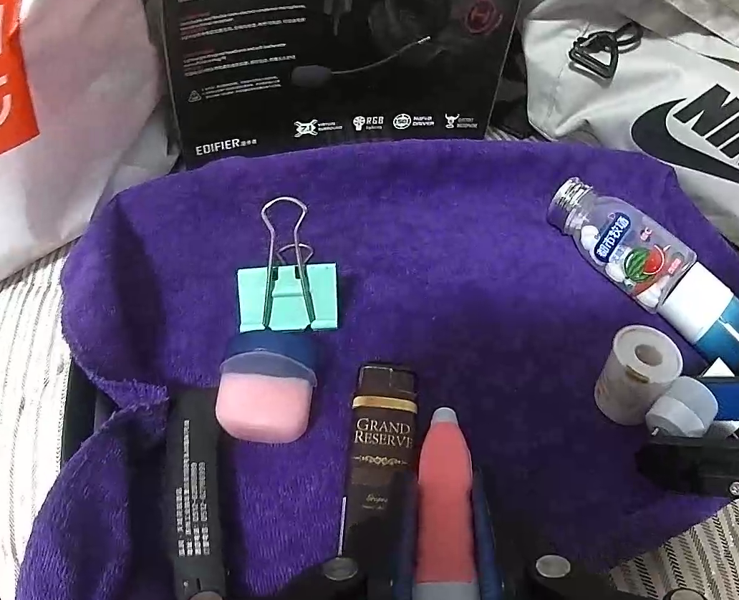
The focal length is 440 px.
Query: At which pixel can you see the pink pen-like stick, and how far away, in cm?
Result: x=445, y=519, 9.9 cm
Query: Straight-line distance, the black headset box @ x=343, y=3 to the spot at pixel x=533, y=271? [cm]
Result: 18.3 cm
